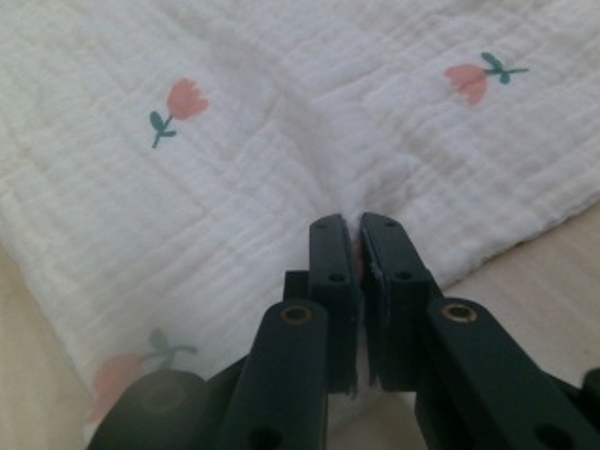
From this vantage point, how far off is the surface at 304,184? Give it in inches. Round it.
4
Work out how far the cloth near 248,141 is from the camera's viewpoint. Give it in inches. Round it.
5
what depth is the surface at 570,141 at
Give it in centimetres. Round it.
12
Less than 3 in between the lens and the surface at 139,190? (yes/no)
no
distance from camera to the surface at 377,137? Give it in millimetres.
117
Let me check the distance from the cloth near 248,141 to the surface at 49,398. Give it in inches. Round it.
3
